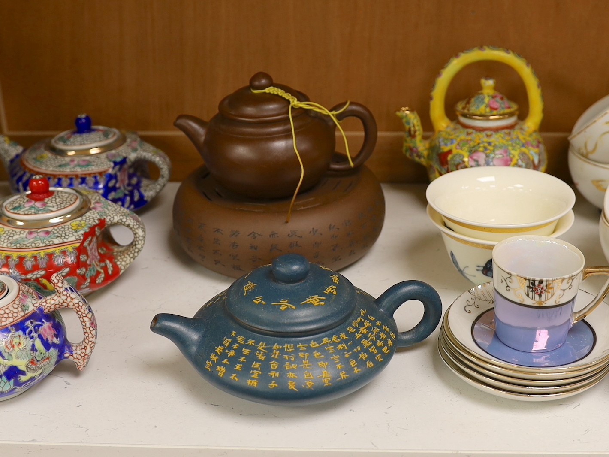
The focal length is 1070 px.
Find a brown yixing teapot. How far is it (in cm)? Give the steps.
Location: (273, 140)
Opposite edges: (175, 124), (377, 138)
Apparent span = √((377 - 175)² + (138 - 124)²) = 202 px
Physical span ≈ 14.6 cm
Depth = focal length × physical span / apparent span = 1070 × 14.6 / 202 = 77.3 cm
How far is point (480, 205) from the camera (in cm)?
83.0
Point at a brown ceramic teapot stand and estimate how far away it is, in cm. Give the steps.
Location: (263, 225)
Opposite edges: (174, 227), (384, 216)
Apparent span = √((384 - 174)² + (227 - 216)²) = 210 px
Physical span ≈ 15.4 cm
Depth = focal length × physical span / apparent span = 1070 × 15.4 / 210 = 78.5 cm
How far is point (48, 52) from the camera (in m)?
0.94
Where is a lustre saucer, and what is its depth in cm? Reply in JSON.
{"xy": [483, 303], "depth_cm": 72.4}
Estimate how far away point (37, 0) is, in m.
0.92
